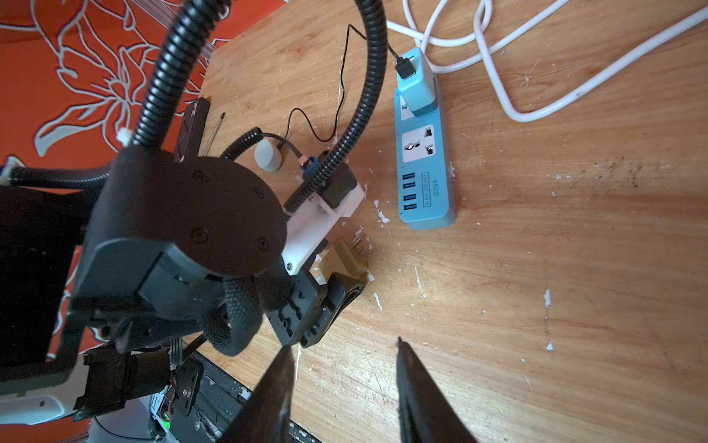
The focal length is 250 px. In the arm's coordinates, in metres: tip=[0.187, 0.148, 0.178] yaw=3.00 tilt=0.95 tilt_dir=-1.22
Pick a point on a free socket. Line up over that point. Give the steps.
Free socket: pixel (419, 141)
Where the gripper would land: (448, 329)
Gap right in the image ≈ 0.000 m
Gap up in the image ≈ 0.170 m
Image right, in the arm's axes = (cos(yaw), sin(yaw)) = (cos(3.00), sin(3.00)) = (-0.990, 0.141)
Image up, in the arm's axes = (-sin(yaw), cos(yaw)) = (-0.141, -0.990)
Move = gap right · image right + gap up · image up = 0.000 · (-0.990, 0.141) + 0.170 · (-0.141, -0.990) = (-0.024, -0.168) m
Target = tip + move = (0.187, 0.148) + (-0.024, -0.168) = (0.163, -0.020) m
Length of the move = √((-0.024)² + (-0.168)²) = 0.170 m
Lined up before moving (within 0.02 m)? 0.170 ≥ 0.02, so no
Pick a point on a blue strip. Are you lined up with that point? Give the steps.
Blue strip: pixel (425, 184)
Where the gripper would land: (448, 329)
Gap right in the image ≈ 0.000 m
Gap up in the image ≈ 0.125 m
Image right, in the arm's axes = (cos(yaw), sin(yaw)) = (cos(3.00), sin(3.00)) = (-0.990, 0.141)
Image up, in the arm's axes = (-sin(yaw), cos(yaw)) = (-0.141, -0.990)
Move = gap right · image right + gap up · image up = 0.000 · (-0.990, 0.141) + 0.125 · (-0.141, -0.990) = (-0.018, -0.124) m
Target = tip + move = (0.187, 0.148) + (-0.018, -0.124) = (0.169, 0.024) m
Length of the move = √((-0.018)² + (-0.124)²) = 0.125 m
Lined up (within 0.02 m)? 0.125 ≥ 0.02, so no
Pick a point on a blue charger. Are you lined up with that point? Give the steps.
Blue charger: pixel (416, 84)
Where the gripper would land: (448, 329)
Gap right in the image ≈ 0.012 m, ignoring height (the point only appears left of the landing spot because of the viewpoint)
Gap up in the image ≈ 0.198 m
Image right, in the arm's axes = (cos(yaw), sin(yaw)) = (cos(3.00), sin(3.00)) = (-0.990, 0.141)
Image up, in the arm's axes = (-sin(yaw), cos(yaw)) = (-0.141, -0.990)
Move = gap right · image right + gap up · image up = 0.012 · (-0.990, 0.141) + 0.198 · (-0.141, -0.990) = (-0.040, -0.194) m
Target = tip + move = (0.187, 0.148) + (-0.040, -0.194) = (0.147, -0.046) m
Length of the move = √((-0.040)² + (-0.194)²) = 0.198 m
Lined up (within 0.02 m)? 0.198 ≥ 0.02, so no
